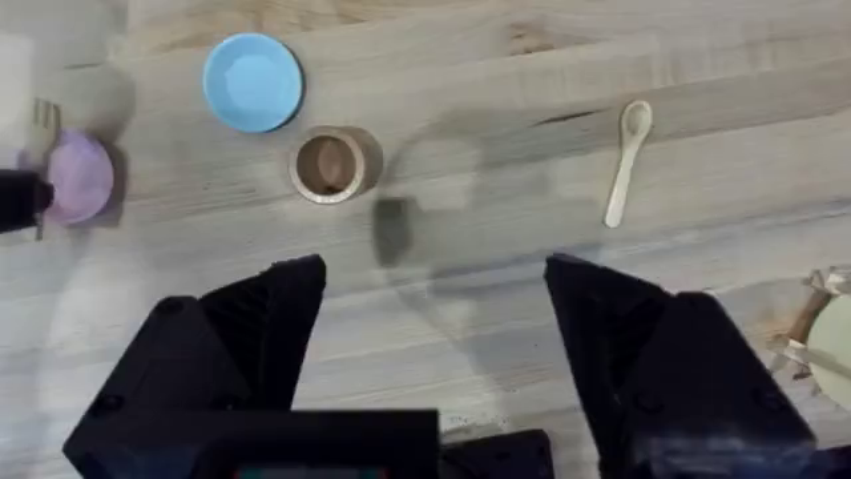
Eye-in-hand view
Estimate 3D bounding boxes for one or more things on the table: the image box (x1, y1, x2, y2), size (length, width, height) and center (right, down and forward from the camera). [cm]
1. wooden cup: [289, 126, 383, 205]; [6.4, 5.6, 5.8]; [-6.8, -5.8, 38.8] cm

